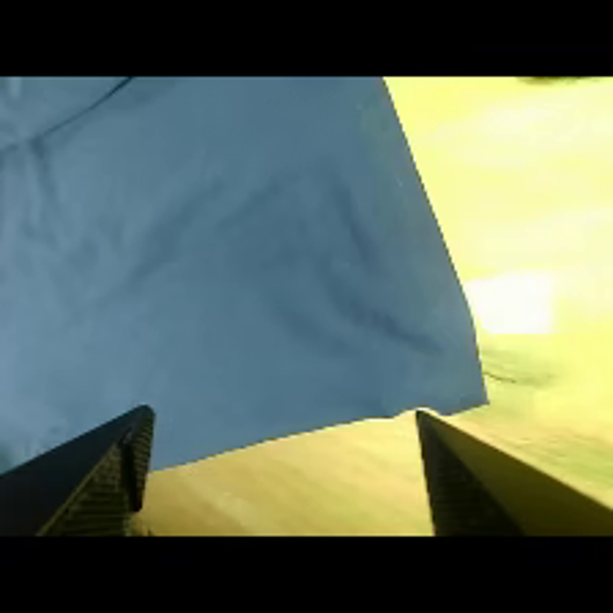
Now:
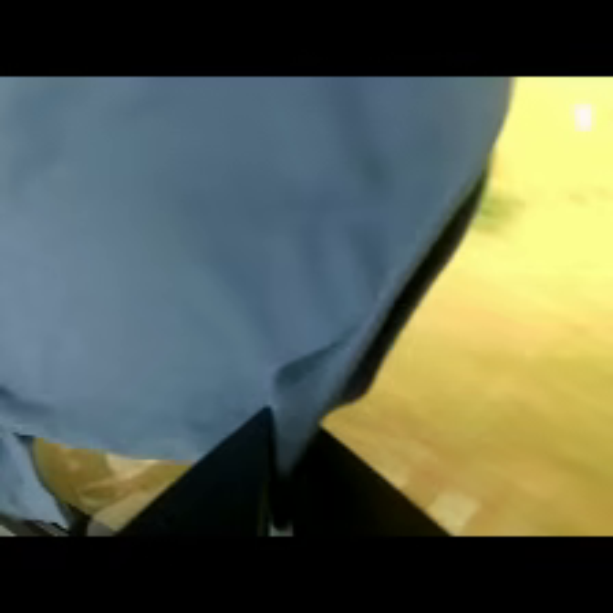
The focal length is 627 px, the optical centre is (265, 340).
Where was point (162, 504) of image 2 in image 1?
on the gripper
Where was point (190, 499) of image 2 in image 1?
on the gripper
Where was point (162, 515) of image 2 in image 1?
on the gripper
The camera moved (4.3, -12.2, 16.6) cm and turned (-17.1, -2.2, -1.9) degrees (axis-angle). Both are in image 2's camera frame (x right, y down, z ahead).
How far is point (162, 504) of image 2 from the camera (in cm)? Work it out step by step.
In image 1: it moves with the camera, so can't triangulate
Depth ~ 12.8 cm
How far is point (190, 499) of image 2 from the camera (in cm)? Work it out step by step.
In image 1: it moves with the camera, so can't triangulate
Depth ~ 12.9 cm
